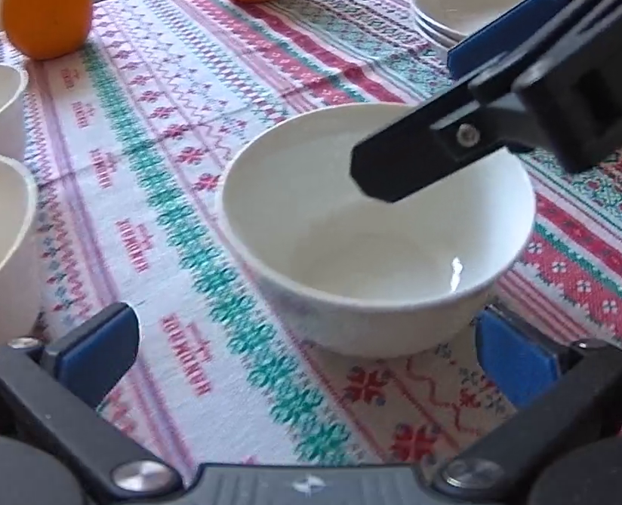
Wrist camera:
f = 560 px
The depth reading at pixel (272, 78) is 35.8 centimeters.
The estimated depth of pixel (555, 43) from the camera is 10.2 centimeters.
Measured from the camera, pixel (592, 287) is 21.4 centimeters away.
